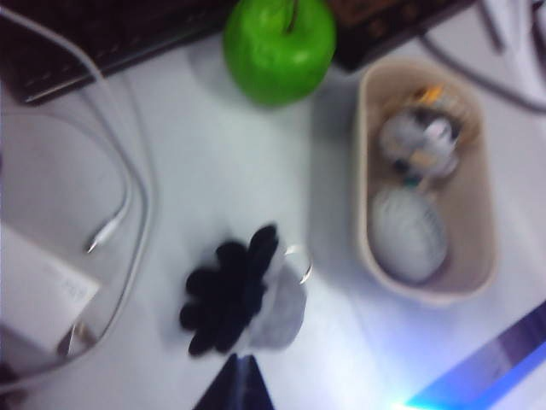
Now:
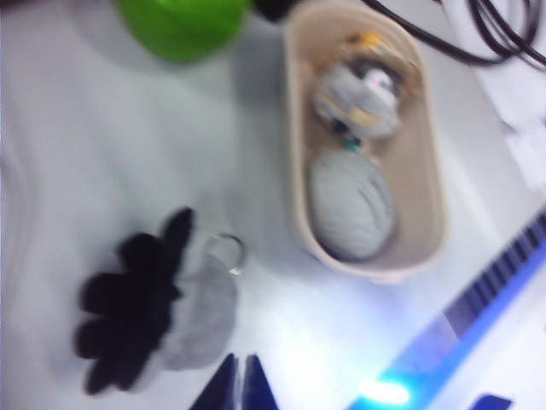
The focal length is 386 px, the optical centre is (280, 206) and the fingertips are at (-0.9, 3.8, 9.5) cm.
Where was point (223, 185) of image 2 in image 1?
[298, 208]
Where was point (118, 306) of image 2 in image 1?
[214, 294]
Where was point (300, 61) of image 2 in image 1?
[370, 107]
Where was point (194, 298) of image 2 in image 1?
[274, 295]
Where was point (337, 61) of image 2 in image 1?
[403, 110]
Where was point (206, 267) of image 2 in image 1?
[284, 273]
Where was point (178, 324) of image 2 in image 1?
[263, 312]
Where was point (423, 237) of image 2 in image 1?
[473, 269]
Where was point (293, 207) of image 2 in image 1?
[356, 231]
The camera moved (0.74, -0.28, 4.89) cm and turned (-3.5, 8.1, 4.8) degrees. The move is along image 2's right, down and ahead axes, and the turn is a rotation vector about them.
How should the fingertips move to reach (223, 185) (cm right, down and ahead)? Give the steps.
Same point in image 1: (298, 208)
Lens distortion: small
With the camera's turn undone = (298, 208) rotated by (3.5, -8.1, -4.8) degrees = (242, 185)
Parallax in x = 242 - 223 = 19 px
Pixels from centre = 242 - 280 = -38 px
Depth = (focal length · move right - pixels from centre · move ahead) / parallax = (386 · 0.74 - (-38) · 4.89) / 19 = (285.64 - (-185.82)) / 19 = 471.46 / 19 = 24.8 cm
Right of the camera = (x - centre x) · depth / focal length = (223 - 280) · 24.8 / 386 = -3.7 cm
Down from the camera = (y - centre y) · depth / focal length = (185 - 206) · 24.8 / 386 = -1.3 cm
From the fingertips = (right, down, depth) - fingertips = (-3.7, -1.3, 24.8) - (-0.9, 3.8, 9.5) = (-2.8, -5.1, 15.3) cm
Between the fingers? no
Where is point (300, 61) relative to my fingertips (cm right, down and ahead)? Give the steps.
Same point in image 1: (370, 107)
Lens distortion: small
With the camera's turn undone = (370, 107) rotated by (3.5, -8.1, -4.8) degrees = (306, 79)
Parallax in y = 79 - 61 = 18 px
Pixels from centre = 79 - 206 = -127 px
Depth = (focal length · move down - pixels from centre · move ahead) / parallax = (386 · (-0.28) - (-127) · 4.89) / 18 = (-108.08 - (-621.03)) / 18 = 512.95 / 18 = 28.5 cm
Right of the camera = (x - centre x) · depth / focal length = (300 - 280) · 28.5 / 386 = 1.5 cm
Down from the camera = (y - centre y) · depth / focal length = (61 - 206) · 28.5 / 386 = -10.7 cm
From the fingertips = (right, down, depth) - fingertips = (1.5, -10.7, 28.5) - (-0.9, 3.8, 9.5) = (2.4, -14.5, 19.0) cm
Between the fingers? no
